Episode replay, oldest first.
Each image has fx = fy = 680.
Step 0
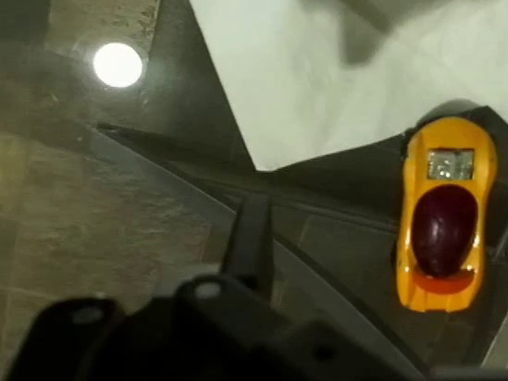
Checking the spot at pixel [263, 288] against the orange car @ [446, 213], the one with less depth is the spot at pixel [263, 288].
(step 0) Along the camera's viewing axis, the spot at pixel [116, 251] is 27.4 centimetres out.
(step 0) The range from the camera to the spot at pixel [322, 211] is 25.2 centimetres.
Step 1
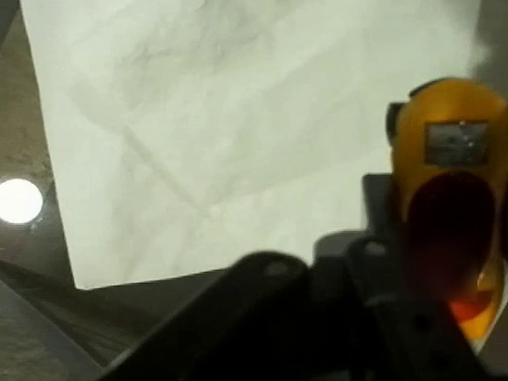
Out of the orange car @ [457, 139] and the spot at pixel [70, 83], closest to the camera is the orange car @ [457, 139].
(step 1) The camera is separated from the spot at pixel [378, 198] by 15.1 centimetres.
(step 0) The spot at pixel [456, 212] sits 21.8 centimetres from the camera.
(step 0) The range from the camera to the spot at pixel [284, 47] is 20.6 centimetres.
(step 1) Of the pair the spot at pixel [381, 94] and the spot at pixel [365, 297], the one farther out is the spot at pixel [381, 94].
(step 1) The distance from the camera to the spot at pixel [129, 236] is 30.9 centimetres.
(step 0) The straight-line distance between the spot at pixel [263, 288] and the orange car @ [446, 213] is 10.6 centimetres.
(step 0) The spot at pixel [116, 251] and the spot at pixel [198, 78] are 8.5 centimetres apart.
